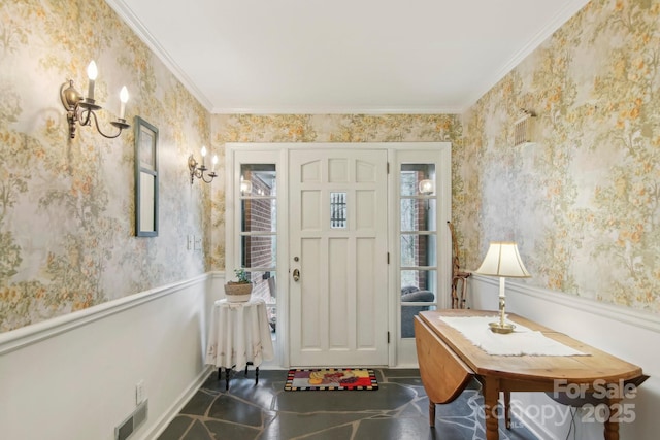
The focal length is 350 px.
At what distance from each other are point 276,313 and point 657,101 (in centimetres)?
287

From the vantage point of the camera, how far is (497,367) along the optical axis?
135 centimetres

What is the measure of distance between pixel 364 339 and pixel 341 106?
213cm

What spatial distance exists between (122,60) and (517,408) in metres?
3.16

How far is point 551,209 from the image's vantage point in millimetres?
1981

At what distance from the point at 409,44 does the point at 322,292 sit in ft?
6.88

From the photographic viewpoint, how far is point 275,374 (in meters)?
3.03

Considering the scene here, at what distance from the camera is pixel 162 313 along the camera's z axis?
220 cm

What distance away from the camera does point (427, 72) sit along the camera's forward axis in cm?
253

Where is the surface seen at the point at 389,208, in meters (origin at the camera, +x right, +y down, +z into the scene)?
(0.54, -0.10, 3.20)

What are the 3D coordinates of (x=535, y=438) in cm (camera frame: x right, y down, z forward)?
(122, 130, 208)

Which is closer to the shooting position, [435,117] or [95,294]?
[95,294]

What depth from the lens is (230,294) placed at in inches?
109

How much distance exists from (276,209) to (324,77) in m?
1.23

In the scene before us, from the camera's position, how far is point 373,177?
322 cm

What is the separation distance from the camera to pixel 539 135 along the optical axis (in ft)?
6.86

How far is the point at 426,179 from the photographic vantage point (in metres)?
3.26

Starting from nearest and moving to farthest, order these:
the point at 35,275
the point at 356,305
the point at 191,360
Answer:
the point at 35,275, the point at 191,360, the point at 356,305

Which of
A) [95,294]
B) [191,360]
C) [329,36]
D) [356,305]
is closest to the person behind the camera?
[95,294]

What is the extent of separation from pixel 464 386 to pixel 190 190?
2.26 m

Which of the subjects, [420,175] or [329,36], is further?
[420,175]

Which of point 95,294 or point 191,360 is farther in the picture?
point 191,360

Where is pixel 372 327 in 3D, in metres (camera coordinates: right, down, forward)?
(0.39, 0.98, 3.20)
